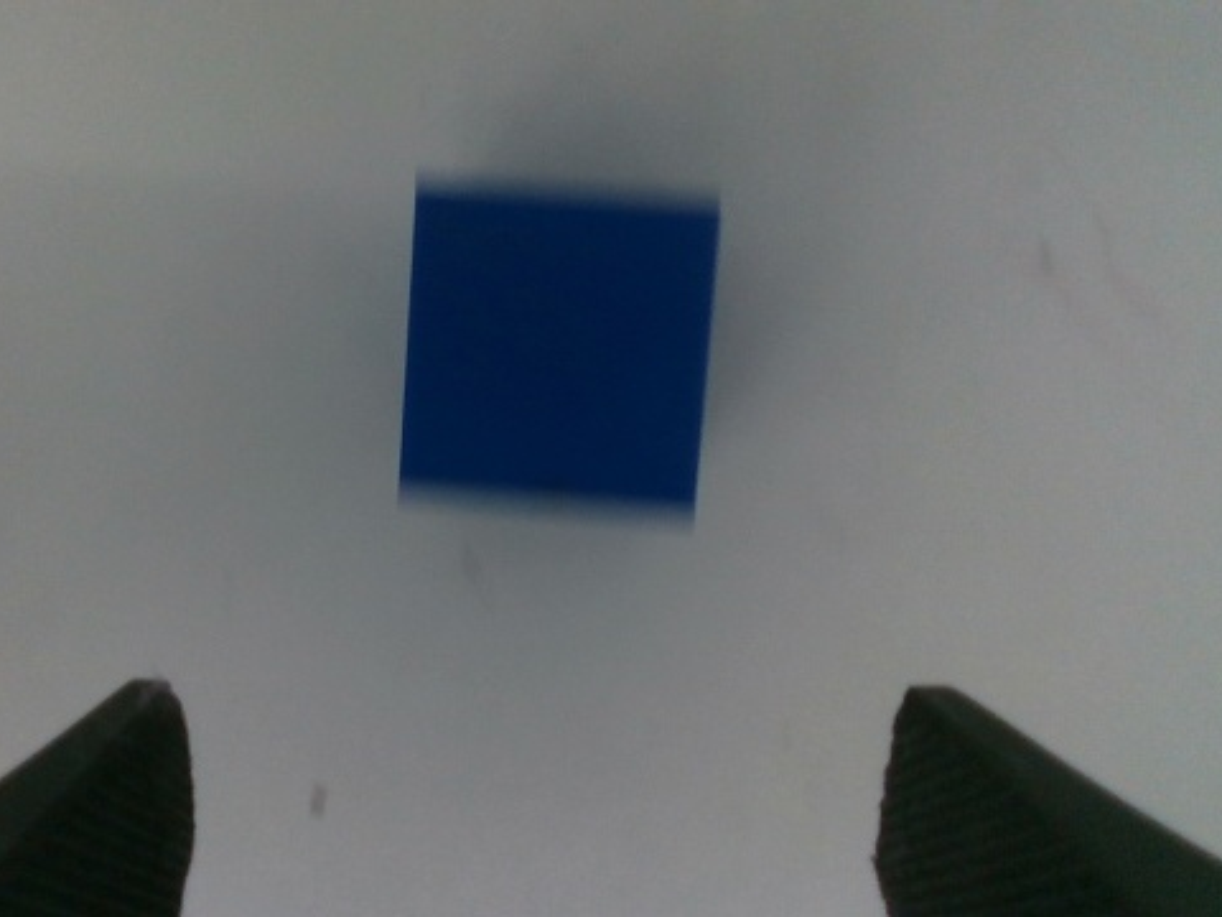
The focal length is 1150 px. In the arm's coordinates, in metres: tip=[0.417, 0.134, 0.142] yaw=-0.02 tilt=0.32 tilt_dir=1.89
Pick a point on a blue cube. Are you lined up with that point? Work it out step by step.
Blue cube: pixel (561, 281)
Spot straight below the gripper: (571, 577)
Offset right in the image: about -0.001 m
Offset up in the image: about 0.057 m
Image right, in the arm's axes = (cos(yaw), sin(yaw)) = (cos(-0.02), sin(-0.02)) = (1.000, -0.020)
Image up, in the arm's axes = (-sin(yaw), cos(yaw)) = (0.020, 1.000)
Move = offset right * image right + offset up * image up = -0.001 * (1.000, -0.020) + 0.057 * (0.020, 1.000) = (0.000, 0.057) m
New position = tip + move = (0.417, 0.134) + (0.000, 0.057) = (0.417, 0.191) m
Length of the move = sqrt(0.000^2 + 0.057^2) = 0.057 m
Lined up (within 0.02 m)? 0.057 >= 0.02, so no
